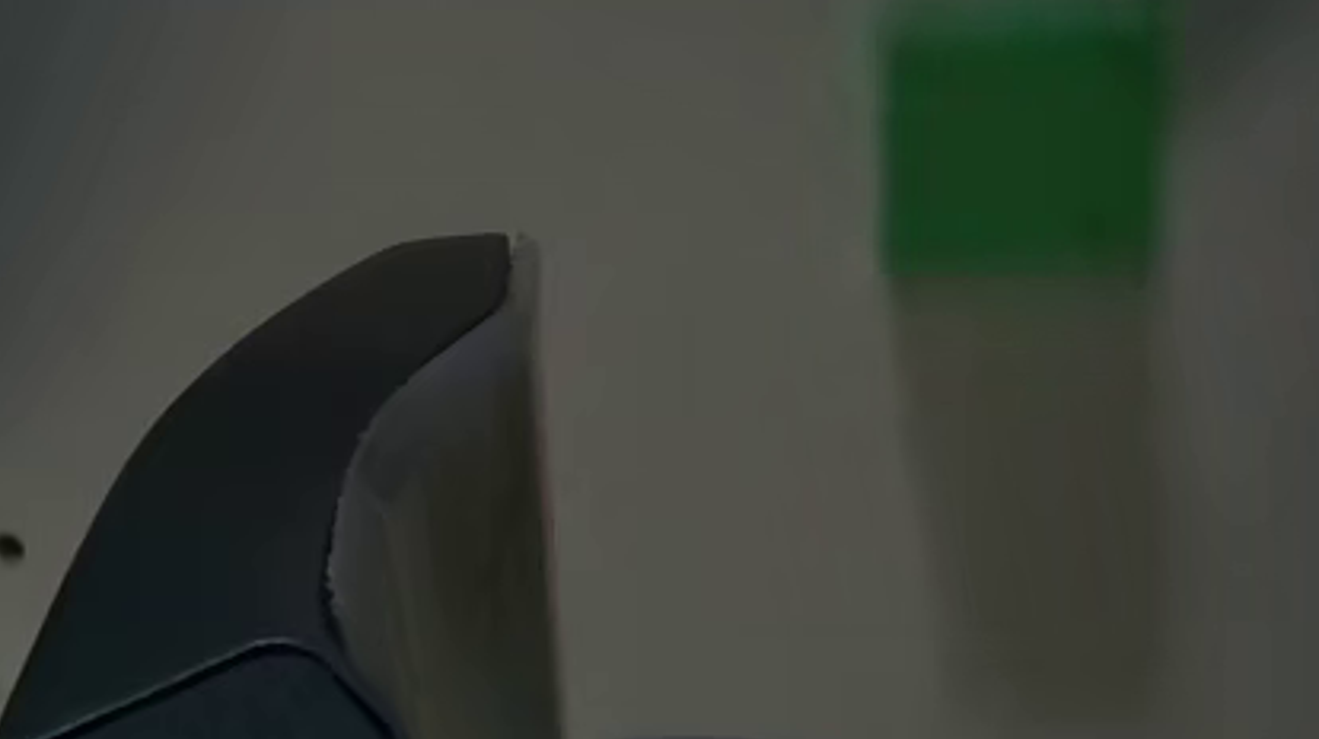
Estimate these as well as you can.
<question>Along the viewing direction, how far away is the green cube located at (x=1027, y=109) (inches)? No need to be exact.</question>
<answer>Approximately 9 inches.</answer>
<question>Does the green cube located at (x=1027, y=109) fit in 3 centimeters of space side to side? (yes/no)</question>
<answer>No.</answer>
